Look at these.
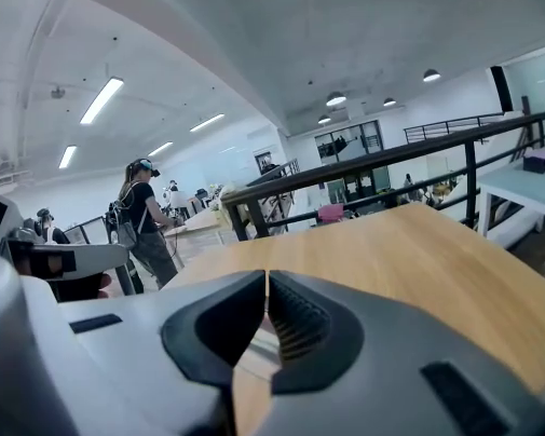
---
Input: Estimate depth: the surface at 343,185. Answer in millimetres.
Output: Approx. 7211 millimeters
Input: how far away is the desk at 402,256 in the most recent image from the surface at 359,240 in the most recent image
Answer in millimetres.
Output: Approx. 172 millimeters
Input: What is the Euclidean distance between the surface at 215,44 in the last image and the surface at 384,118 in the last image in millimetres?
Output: Approx. 7271 millimeters
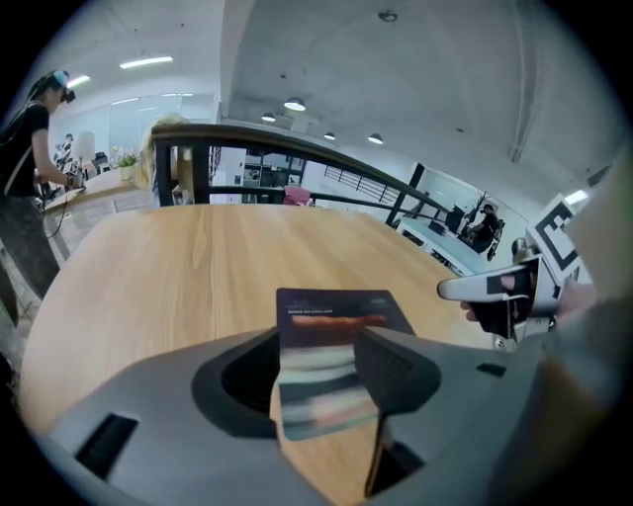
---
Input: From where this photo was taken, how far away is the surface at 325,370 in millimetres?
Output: Approx. 149 millimeters
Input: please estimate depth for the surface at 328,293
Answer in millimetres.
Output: Approx. 258 millimeters
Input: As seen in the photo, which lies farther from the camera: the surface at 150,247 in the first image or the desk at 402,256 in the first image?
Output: The surface at 150,247 in the first image
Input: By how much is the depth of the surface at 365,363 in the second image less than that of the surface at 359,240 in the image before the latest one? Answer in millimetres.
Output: 500 millimeters
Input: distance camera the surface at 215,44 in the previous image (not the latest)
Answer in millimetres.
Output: Approx. 778 millimeters
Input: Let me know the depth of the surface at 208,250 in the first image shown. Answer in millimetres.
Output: Approx. 888 millimeters
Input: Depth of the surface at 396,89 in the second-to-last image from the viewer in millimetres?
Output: Approx. 4156 millimeters
